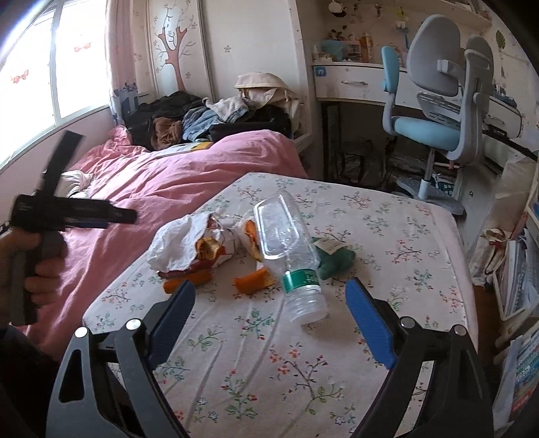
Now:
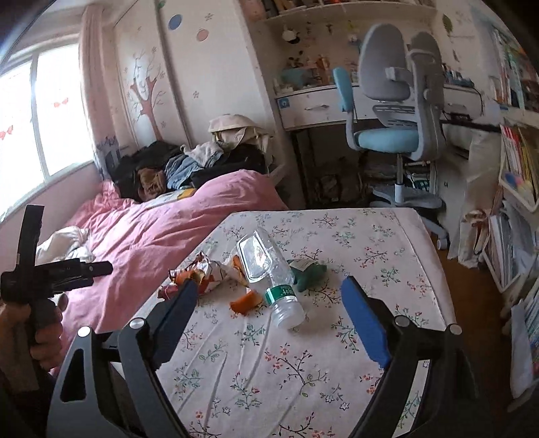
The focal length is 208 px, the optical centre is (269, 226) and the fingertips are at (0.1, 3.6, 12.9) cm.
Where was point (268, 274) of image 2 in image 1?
[289, 253]
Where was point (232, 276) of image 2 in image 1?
[242, 244]
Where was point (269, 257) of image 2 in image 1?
[295, 230]
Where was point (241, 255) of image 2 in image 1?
[258, 222]
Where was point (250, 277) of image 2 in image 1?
[267, 252]
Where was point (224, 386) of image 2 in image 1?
[214, 385]
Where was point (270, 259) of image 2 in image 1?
[296, 234]
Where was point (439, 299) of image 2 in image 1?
[468, 318]
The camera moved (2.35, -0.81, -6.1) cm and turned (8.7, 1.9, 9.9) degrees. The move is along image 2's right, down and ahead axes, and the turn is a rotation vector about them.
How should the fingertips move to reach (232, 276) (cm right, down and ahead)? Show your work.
In image 1: (242, 244)
Lens distortion: small
Corrected for the turn = (242, 244) rotated by (-8.7, -1.9, -9.9) degrees = (241, 282)
Shift in x = 241 - 232 = 9 px, too small to triangulate
Depth ≈ 33.7 cm
Right of the camera ≈ -6.2 cm
Down from the camera ≈ 8.4 cm
Offset = (right, down, depth) - fingertips = (-6.2, 8.4, 33.7) - (0.1, 3.6, 12.9) = (-6.3, 4.8, 20.8) cm
Between the fingers? no
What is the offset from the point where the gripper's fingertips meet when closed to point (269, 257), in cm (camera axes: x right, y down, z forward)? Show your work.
In image 1: (295, 230)
Lens distortion: small
Corrected for the turn = (295, 230) rotated by (-8.7, -1.9, -9.9) degrees = (291, 258)
Shift in x = 291 - 269 = 22 px
Pixels from centre = 291 - 269 = 22 px
Depth = (focal length · move right - pixels from centre · move ahead) / shift = (208 · 2.35 - 22 · (-6.1)) / 22 = (488.8 - (-134.2)) / 22 = 623 / 22 = 28.3 cm
Right of the camera = (x - centre x) · depth / focal length = (269 - 269) · 28.3 / 208 = 0.0 cm
Down from the camera = (y - centre y) · depth / focal length = (257 - 226) · 28.3 / 208 = 4.2 cm
Offset = (right, down, depth) - fingertips = (0.0, 4.2, 28.3) - (0.1, 3.6, 12.9) = (-0.1, 0.6, 15.4) cm
Between the fingers? no
